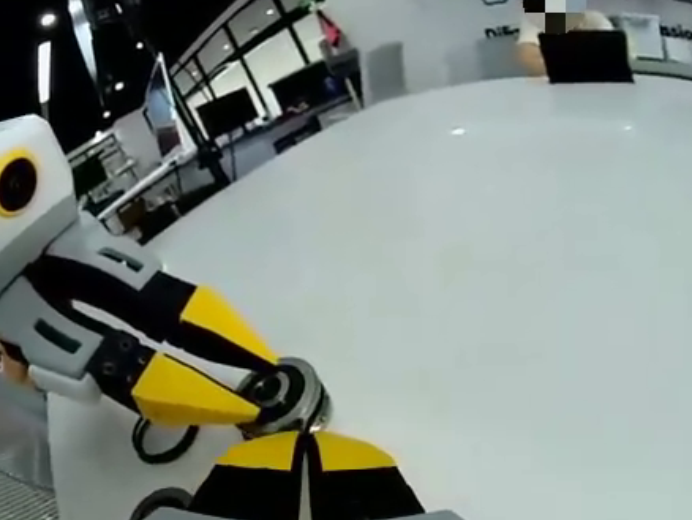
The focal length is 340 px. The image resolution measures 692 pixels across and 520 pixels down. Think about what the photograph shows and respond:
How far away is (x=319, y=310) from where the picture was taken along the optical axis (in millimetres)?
201

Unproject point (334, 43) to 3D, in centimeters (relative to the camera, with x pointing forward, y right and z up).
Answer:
(217.4, -4.4, 165.4)

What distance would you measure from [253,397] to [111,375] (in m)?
0.060

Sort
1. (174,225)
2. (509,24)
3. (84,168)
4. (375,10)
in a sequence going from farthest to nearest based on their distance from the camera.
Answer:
(84,168), (375,10), (509,24), (174,225)

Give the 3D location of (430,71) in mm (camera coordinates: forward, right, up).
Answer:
(2141, 659, 1378)

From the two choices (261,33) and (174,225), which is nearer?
(174,225)

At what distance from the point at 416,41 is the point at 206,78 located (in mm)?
3101

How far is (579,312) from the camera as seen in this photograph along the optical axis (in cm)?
12.9

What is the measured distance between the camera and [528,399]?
10.7 cm

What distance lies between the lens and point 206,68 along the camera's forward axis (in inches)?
145.86

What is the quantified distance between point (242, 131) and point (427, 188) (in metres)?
2.611

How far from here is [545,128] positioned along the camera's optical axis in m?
0.351

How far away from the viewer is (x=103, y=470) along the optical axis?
0.127 metres

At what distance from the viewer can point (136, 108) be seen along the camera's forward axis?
12.788ft

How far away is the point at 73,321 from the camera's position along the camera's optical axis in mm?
100

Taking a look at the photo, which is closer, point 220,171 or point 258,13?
point 220,171

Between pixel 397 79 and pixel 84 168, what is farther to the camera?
pixel 84 168

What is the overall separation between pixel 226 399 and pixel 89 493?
12.7 centimetres

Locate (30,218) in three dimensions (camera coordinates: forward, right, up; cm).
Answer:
(8.7, -12.2, 1.7)

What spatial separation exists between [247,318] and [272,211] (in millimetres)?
219

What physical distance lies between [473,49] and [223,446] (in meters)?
2.570

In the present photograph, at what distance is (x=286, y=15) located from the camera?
2.860m

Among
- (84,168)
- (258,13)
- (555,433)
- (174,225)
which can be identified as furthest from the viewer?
(258,13)
